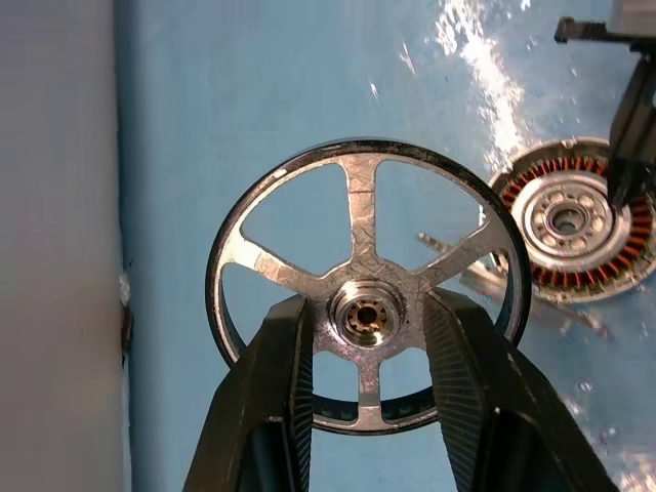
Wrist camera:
Looking at this photo, what's the depth of the spoked rotor at <366, 282>?
=> 96 millimeters
How far is the spoked rotor at <366, 282> located from the spot at pixel <229, 247>?
=> 34 millimeters
How far off is the spot at pixel <116, 279> from whoever took this picture?
=> 507 millimeters
Who is nearer to the camera, the spot at pixel <511, 206> or the spot at pixel <347, 76>?
=> The spot at pixel <511, 206>
Tell me the distance from the viewpoint to the spot at pixel <130, 338>.
=> 488 millimeters
Which is the more distant of the spot at pixel <248, 251> and the spot at pixel <621, 317>?
=> The spot at pixel <621, 317>
